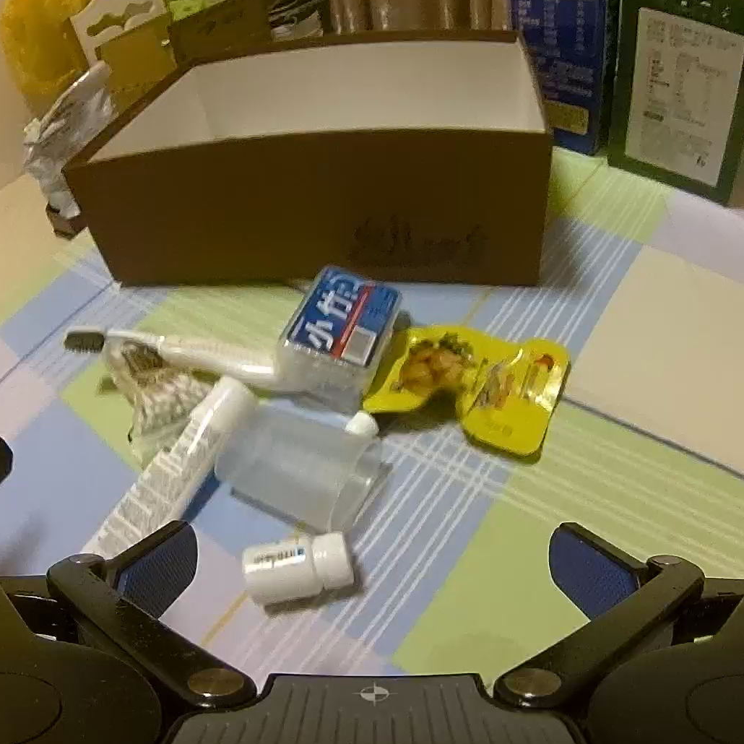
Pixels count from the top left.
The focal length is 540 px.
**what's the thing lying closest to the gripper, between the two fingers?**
a small white bottle

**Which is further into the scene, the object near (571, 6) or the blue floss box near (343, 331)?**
The object near (571, 6)

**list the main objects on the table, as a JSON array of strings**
["open brown box", "toothbrush", "white tube", "bag of cotton swabs", "clear plastic box with blue label", "translucent plastic cup", "small white bottle", "yellow snack packet", "green box", "blue box"]

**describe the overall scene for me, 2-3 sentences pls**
A black two-finger gripper is over a table with a pastel plaid cloth in blue, green and pink. A loose group of small items, including a toothbrush, a white tube, a plastic cup and a yellow packet, lies in front of an open brown box. More boxes and bags are packed along the back.

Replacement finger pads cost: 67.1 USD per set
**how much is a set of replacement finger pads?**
67.1 USD

